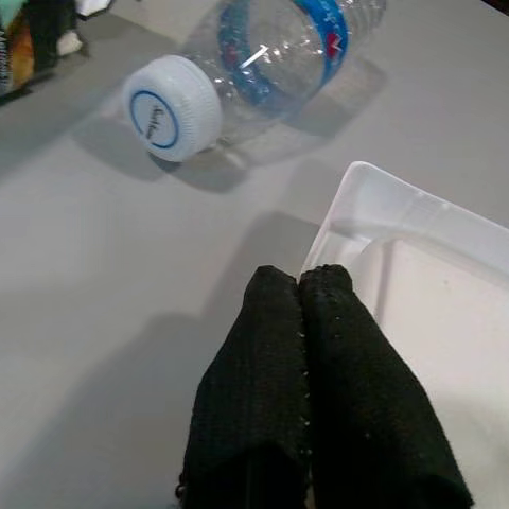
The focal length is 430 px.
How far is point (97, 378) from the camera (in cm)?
11.9
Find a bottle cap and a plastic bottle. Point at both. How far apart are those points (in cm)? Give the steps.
Bottle cap: at (174, 111), depth ≈ 14.3 cm
Plastic bottle: at (259, 57), depth ≈ 16.8 cm
Difference across the image ≈ 4.1 cm
Depth difference = 16.8 - 14.3 = 2.5 cm
Total distance = sqrt(difference across the image^2 + depth difference^2) = sqrt(4.1^2 + 2.5^2) = 4.8 cm
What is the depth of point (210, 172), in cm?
17.7
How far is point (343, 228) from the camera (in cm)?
17.2
